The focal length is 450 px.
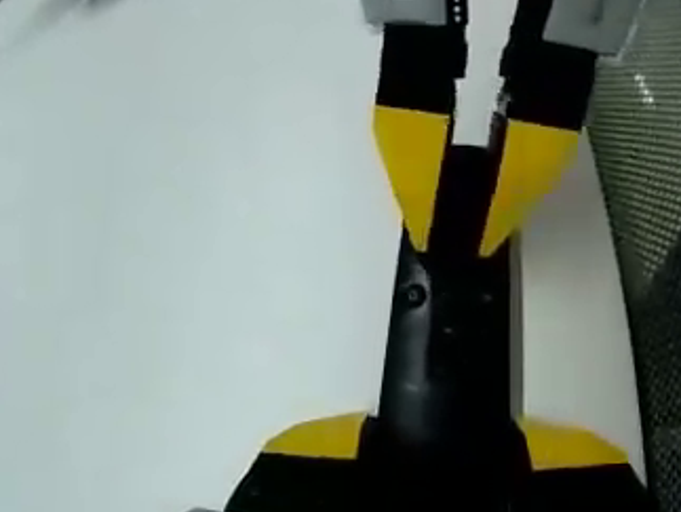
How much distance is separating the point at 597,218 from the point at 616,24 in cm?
8.5

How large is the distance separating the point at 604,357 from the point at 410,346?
6.8cm

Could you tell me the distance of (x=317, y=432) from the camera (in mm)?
106

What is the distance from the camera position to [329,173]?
0.654ft

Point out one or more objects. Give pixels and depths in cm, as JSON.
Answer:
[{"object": "white table", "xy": [110, 266], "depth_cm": 19.7}, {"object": "slim black remote control", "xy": [437, 350], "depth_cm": 12.8}, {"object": "small round button", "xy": [414, 291], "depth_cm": 14.8}]

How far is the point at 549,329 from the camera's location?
14.1cm

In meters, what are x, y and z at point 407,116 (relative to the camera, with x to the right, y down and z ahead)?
(0.020, -0.043, 0.132)

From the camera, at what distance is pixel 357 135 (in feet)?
0.685

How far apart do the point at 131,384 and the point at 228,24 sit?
0.862 ft

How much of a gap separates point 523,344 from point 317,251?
86 mm

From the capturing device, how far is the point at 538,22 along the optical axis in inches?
4.27

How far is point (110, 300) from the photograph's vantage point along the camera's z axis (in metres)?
0.187

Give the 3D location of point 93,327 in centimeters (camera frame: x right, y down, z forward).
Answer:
(-11.5, 3.5, 18.1)

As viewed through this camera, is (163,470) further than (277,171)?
No

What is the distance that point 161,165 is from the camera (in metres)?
0.227

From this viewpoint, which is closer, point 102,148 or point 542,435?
point 542,435

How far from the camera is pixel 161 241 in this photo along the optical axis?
199 mm

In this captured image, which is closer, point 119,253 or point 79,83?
point 119,253
